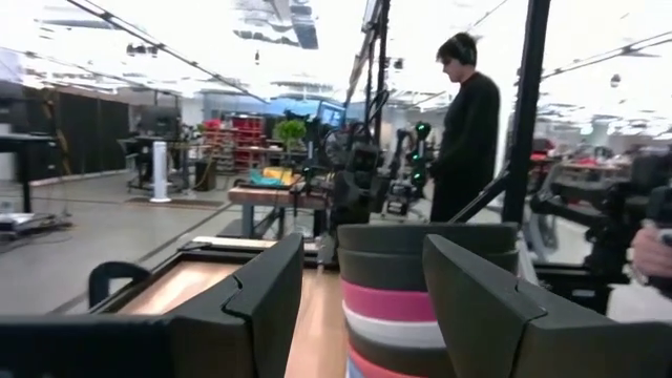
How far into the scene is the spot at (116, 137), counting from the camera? ~5.47 m.
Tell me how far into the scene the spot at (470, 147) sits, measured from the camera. ~1.78 m.
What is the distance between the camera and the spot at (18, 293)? ~2.31 m.
